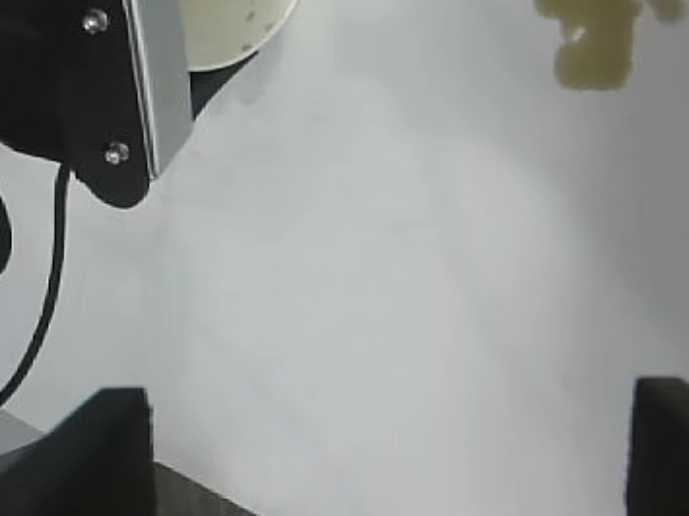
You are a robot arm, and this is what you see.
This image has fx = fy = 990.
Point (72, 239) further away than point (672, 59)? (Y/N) Y
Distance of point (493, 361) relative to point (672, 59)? 0.137 m
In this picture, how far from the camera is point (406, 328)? 0.418 m
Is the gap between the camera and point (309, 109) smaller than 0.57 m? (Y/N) Y
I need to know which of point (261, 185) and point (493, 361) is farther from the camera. Point (261, 185)
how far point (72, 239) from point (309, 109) 0.219 m
